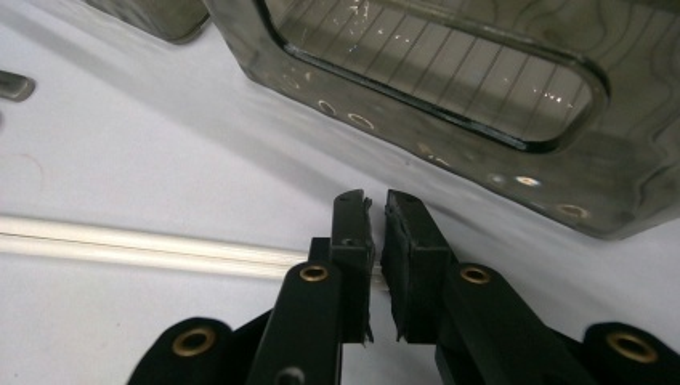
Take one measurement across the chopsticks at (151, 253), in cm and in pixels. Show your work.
True size ≈ 1.1 cm
Edge pixels: (150, 267), (154, 235)
Apparent size = √((154 - 150)² + (267 - 235)²) = 32 px
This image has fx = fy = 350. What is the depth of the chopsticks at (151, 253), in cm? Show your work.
Distance from the camera = focal length × true size / apparent size = 350 × 1.1 / 32 = 12.0 cm
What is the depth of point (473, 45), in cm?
13.6
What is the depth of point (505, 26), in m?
0.061
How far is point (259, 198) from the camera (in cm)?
12.4
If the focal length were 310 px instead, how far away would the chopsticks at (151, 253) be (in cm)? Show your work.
Distance from the camera = focal length × true size / apparent size = 310 × 1.1 / 32 = 10.7 cm
